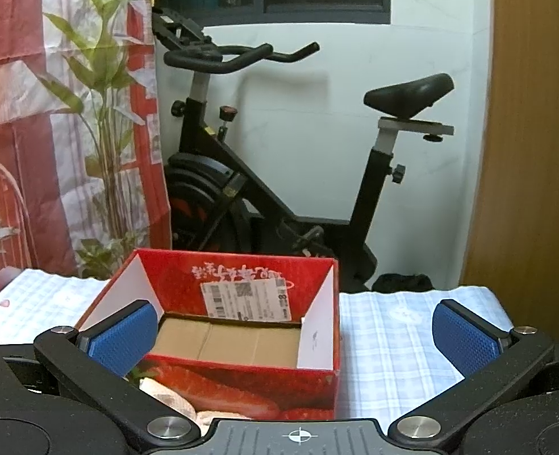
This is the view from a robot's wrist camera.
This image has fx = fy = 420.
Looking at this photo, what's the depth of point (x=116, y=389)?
0.07 m.
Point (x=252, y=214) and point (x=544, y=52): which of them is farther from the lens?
Point (x=252, y=214).
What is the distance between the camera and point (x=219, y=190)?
1.28 m.
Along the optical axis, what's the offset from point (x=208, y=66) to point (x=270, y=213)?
0.34 m.
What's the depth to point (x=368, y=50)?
1.26 m.
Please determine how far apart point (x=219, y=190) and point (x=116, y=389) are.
1.23 m.
